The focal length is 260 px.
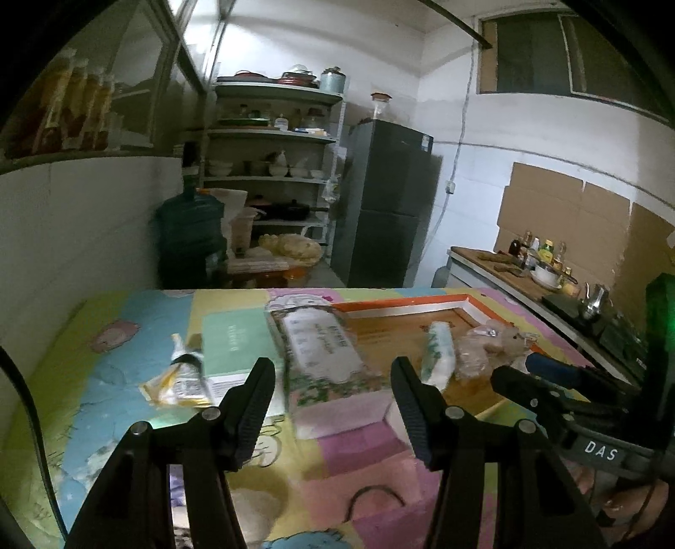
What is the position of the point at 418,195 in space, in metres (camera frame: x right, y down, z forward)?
(0.700, -0.830, 1.991)

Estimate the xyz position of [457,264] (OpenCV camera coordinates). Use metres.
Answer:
(0.653, -0.157, 1.269)

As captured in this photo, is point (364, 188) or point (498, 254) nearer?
point (498, 254)

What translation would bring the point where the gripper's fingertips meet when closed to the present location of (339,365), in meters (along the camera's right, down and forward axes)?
(0.004, 0.025, 0.083)

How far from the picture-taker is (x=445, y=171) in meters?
1.911

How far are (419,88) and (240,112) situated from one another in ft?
6.013

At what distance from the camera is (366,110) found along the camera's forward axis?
78.20 inches

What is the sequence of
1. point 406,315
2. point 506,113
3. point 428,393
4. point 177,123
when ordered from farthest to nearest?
1. point 506,113
2. point 177,123
3. point 406,315
4. point 428,393

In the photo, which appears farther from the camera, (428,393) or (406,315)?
(406,315)

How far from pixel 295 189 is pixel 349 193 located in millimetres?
457

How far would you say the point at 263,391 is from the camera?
0.097 meters

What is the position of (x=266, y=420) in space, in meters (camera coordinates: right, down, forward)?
(-0.064, 0.116, 0.212)

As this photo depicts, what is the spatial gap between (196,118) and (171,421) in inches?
86.10

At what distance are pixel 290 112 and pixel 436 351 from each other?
2259 millimetres

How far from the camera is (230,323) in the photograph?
0.231m

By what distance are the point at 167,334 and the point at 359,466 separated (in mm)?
283

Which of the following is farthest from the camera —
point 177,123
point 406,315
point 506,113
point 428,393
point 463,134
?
point 463,134

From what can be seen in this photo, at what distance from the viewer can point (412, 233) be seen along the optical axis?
85.96 inches

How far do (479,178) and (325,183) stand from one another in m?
1.188

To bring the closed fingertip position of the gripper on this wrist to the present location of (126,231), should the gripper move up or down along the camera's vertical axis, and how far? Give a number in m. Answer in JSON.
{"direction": "up", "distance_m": 0.205}

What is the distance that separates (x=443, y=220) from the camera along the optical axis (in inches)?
79.60

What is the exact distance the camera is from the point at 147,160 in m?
0.591

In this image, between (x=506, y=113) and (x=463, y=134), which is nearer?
(x=506, y=113)

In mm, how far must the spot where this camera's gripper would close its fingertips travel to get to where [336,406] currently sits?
76

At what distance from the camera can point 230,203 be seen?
45.64 inches

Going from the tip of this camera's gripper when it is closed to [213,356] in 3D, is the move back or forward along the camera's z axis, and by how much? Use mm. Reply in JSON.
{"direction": "forward", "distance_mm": 60}

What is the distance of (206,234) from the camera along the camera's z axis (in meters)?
0.853
